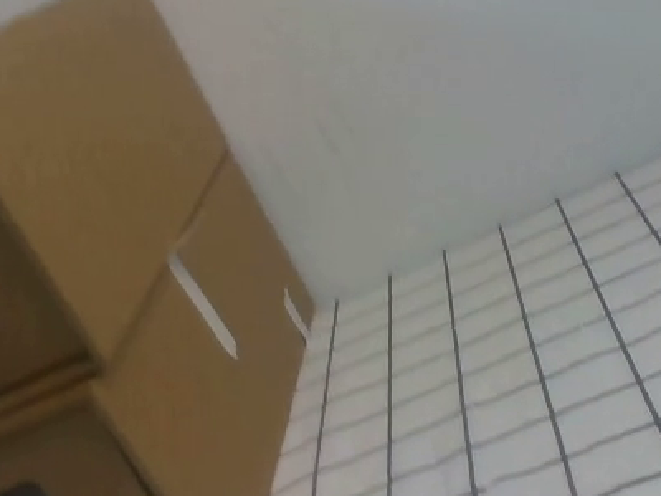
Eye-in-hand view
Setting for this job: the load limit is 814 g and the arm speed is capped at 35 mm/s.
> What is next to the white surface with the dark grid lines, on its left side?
Brown cardboard, which looks like boxes with strips of pale tape, is next to it on the left.
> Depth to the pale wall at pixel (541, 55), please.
The camera sees the pale wall at pixel (541, 55) at a depth of 72.5 cm.
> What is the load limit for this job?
814 g
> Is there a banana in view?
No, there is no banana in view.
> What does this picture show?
It shows a tilted, slightly blurry view of brown cardboard boxes on the left, a plain pale wall at the top, and a white surface with a dark grid pattern at the lower right.
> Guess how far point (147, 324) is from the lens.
In camera coordinates, point (147, 324) has a depth of 51.0 cm.
